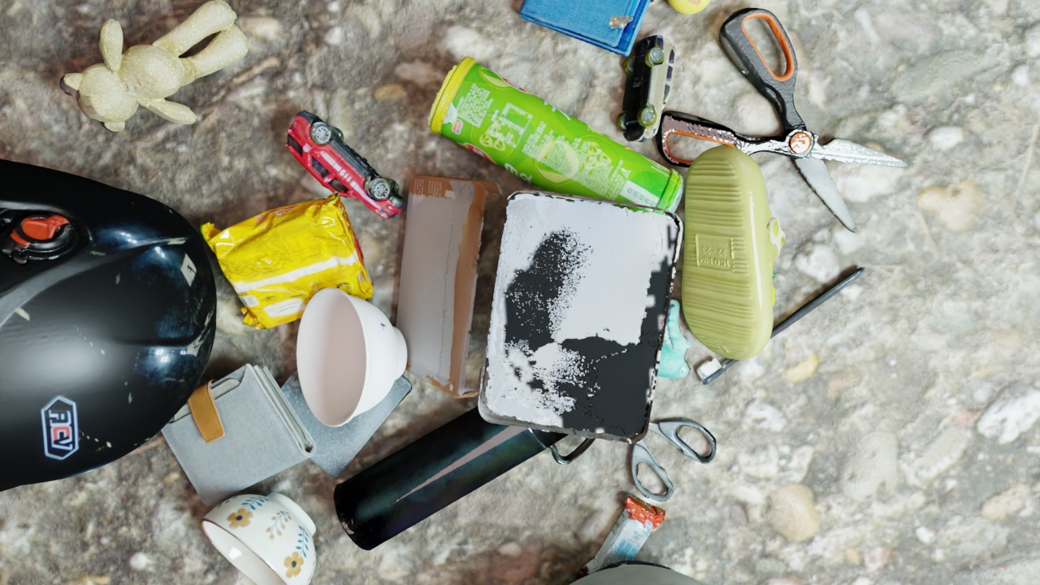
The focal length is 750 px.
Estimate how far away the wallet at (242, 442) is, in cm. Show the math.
Edges: (178, 462), (290, 404)
Actual span parallel to the image plane ≈ 11.6 cm
Apparent span = √((290 − 178)² + (462 − 404)²) = 126 px
Distance = focal length × actual span ÷ apparent span = 750 × 11.6 ÷ 126 = 69.0 cm
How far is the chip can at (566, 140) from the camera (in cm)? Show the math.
Edges: (440, 87), (675, 211)
Actual span parallel to the image plane ≈ 22.9 cm
Apparent span = √((675 − 440)² + (211 − 87)²) = 266 px
Distance = focal length × actual span ÷ apparent span = 750 × 22.9 ÷ 266 = 64.6 cm
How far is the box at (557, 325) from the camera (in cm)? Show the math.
Edges: (398, 289), (665, 329)
Actual span parallel to the image plane ≈ 21.7 cm
Apparent span = √((665 − 398)² + (329 − 289)²) = 270 px
Distance = focal length × actual span ÷ apparent span = 750 × 21.7 ÷ 270 = 60.3 cm
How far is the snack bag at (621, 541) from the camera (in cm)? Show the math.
Edges: (631, 495), (578, 578)
Actual span parallel to the image plane ≈ 9.4 cm
Apparent span = √((631 − 578)² + (578 − 495)²) = 98 px
Distance = focal length × actual span ÷ apparent span = 750 × 9.4 ÷ 98 = 71.9 cm
